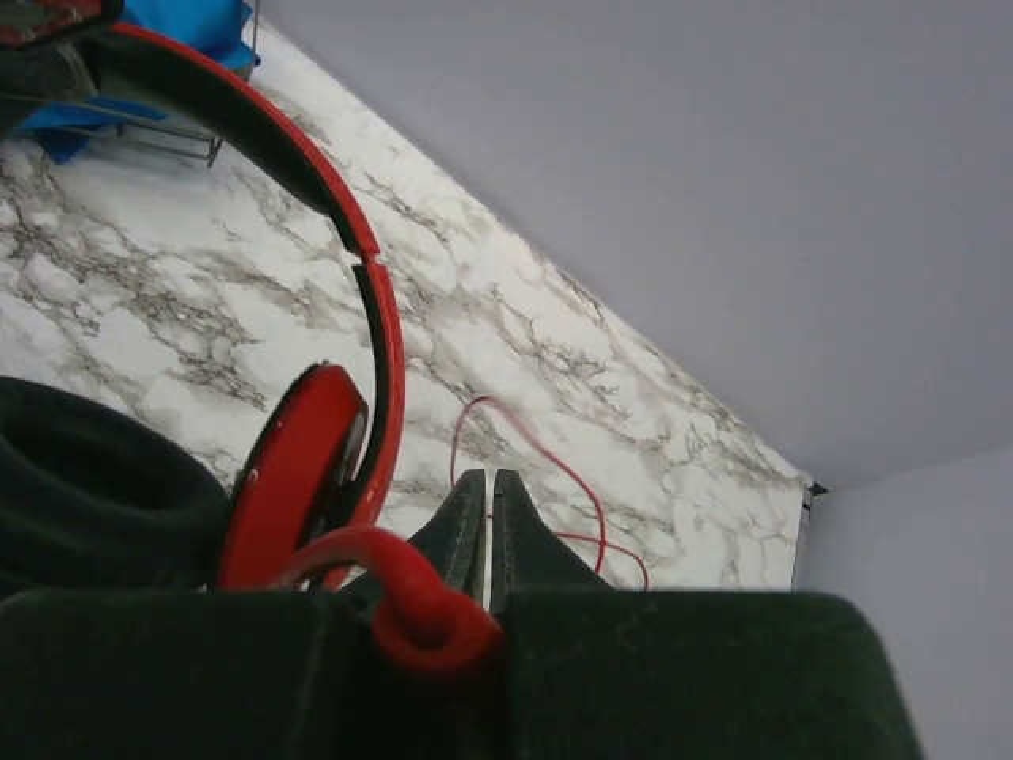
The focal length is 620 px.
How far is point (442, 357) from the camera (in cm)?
56.7
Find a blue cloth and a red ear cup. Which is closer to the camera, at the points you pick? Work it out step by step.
Blue cloth: pixel (206, 24), depth ≈ 41.9 cm
Red ear cup: pixel (304, 458), depth ≈ 17.7 cm
Comparison: 17.7 < 41.9
Closer to the camera: red ear cup
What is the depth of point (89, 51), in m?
0.166
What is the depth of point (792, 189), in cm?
53.0
